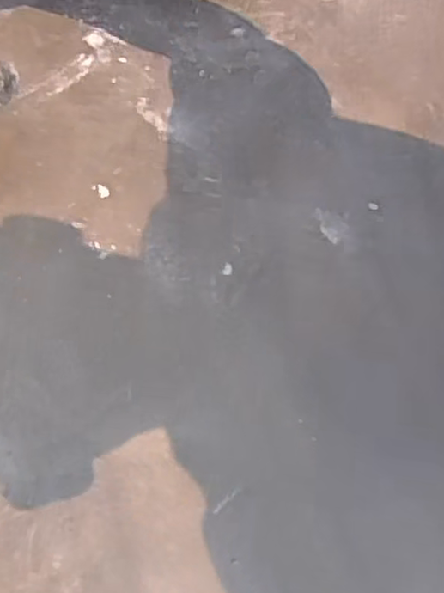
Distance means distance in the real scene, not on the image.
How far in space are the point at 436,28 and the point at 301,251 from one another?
22.9 cm

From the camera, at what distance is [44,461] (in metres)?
0.384

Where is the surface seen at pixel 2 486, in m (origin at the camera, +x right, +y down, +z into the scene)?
(-0.132, 0.114, 0.374)

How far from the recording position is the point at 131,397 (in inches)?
16.16

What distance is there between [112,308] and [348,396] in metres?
0.163

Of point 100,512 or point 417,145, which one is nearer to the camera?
point 100,512

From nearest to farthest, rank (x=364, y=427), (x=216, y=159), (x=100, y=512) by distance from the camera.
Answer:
(x=100, y=512), (x=364, y=427), (x=216, y=159)

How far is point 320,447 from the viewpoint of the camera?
1.374ft

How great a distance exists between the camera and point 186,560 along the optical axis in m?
0.383

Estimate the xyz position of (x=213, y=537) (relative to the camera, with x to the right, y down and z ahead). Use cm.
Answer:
(-0.7, 14.3, 39.1)

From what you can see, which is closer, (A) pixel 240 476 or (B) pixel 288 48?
(A) pixel 240 476

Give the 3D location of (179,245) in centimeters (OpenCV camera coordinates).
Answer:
(-3.1, -3.6, 45.0)

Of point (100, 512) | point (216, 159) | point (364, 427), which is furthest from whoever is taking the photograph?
point (216, 159)

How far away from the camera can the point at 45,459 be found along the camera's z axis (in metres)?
0.385

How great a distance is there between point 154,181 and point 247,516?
0.760ft

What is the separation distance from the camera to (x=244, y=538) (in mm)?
392

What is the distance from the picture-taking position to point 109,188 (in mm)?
454

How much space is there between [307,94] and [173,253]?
0.168 m

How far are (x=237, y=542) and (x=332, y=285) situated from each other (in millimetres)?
180

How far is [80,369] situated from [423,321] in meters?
0.232

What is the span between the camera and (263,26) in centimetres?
52.4

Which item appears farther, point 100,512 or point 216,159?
point 216,159

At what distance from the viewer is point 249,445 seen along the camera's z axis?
0.412 meters
